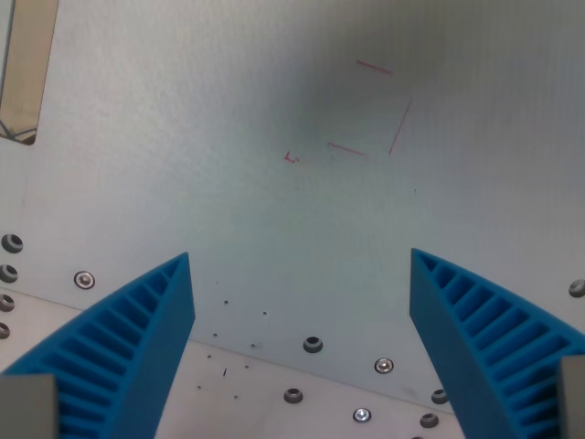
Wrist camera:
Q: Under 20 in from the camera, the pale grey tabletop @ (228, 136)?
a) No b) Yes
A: b) Yes
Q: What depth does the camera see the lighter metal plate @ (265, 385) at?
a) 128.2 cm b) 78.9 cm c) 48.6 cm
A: c) 48.6 cm
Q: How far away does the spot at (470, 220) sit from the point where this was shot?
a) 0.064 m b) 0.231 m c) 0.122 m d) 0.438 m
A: d) 0.438 m
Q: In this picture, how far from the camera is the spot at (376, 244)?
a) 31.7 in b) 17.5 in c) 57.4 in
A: b) 17.5 in
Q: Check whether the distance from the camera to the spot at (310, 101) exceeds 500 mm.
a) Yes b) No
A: b) No
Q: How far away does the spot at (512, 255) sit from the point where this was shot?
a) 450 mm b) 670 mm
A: a) 450 mm
